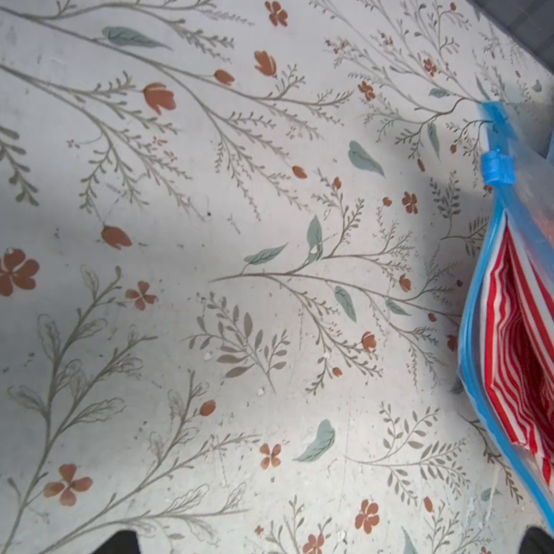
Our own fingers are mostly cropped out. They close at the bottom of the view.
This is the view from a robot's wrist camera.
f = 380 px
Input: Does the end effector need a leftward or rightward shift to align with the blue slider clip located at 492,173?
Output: right
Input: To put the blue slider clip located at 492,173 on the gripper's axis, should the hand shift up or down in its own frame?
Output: up
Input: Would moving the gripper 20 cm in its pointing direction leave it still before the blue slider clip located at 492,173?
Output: no
